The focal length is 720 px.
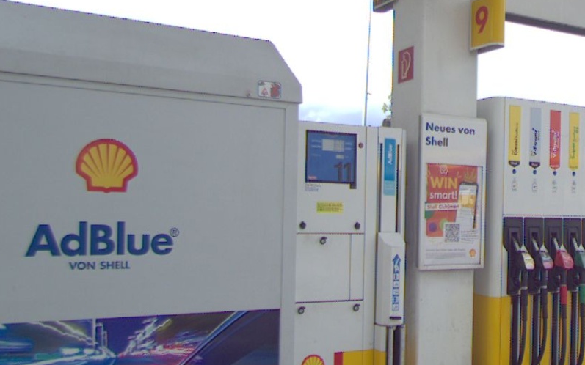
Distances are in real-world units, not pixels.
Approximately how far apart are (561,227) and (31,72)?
3.05 metres

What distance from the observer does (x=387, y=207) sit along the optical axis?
13.3 ft

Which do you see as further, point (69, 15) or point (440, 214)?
point (440, 214)

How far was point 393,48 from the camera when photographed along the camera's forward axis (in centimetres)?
438

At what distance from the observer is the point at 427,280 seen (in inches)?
164

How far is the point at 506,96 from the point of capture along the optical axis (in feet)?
14.1

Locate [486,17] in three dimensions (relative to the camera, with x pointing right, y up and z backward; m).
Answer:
(1.10, 0.92, -4.05)

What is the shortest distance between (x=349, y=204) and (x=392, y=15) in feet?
4.10

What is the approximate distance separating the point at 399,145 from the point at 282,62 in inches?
37.4

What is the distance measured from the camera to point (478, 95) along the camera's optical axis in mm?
4419

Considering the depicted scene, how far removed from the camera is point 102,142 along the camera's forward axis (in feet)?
11.2

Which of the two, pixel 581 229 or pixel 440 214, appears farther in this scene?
pixel 581 229

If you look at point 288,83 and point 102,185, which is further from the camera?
point 288,83

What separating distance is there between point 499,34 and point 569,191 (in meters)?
1.15

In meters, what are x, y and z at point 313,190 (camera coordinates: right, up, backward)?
(0.12, -0.04, -3.92)

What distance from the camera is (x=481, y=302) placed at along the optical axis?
4.35 m

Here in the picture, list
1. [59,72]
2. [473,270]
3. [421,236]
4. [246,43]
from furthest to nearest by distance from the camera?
[473,270] → [421,236] → [246,43] → [59,72]

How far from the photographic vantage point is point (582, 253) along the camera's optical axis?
439 cm

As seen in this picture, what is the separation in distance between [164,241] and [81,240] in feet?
1.11

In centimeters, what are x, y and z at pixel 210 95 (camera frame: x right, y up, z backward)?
(-36, 39, -357)

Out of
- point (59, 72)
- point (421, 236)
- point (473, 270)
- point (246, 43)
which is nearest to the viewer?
point (59, 72)

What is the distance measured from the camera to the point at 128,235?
3441mm

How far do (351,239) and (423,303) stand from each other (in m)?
0.60
